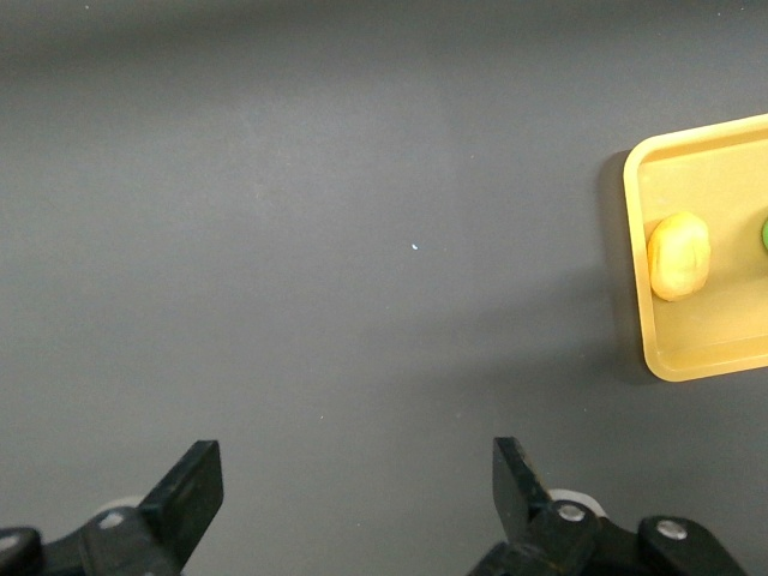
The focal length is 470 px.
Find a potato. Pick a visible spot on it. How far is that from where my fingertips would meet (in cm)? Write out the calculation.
Where the fingertips would meet: at (358, 469), depth ≈ 16.4 cm
Potato: at (678, 246), depth ≈ 45.9 cm
Ahead = object depth - fingertip depth = 45.9 - 16.4 = 29.5 cm
Right of the fingertips ≈ 29.9 cm
Down from the fingertips ≈ -10.9 cm
Total distance = √(ahead² + right² + down²) = √(29.5² + 29.9² + (-10.9)²) = 43.4 cm
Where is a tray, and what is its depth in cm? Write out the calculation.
Position in the image: (708, 171)
Edges: (695, 128), (695, 377)
Size in the image = 377 - 128 = 249 px
True size ≈ 26.0 cm
Depth = focal length × true size / size in the image = 470 × 26.0 / 249 = 49.1 cm
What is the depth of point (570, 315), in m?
0.521
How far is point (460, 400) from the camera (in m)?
0.536
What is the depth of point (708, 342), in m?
0.518
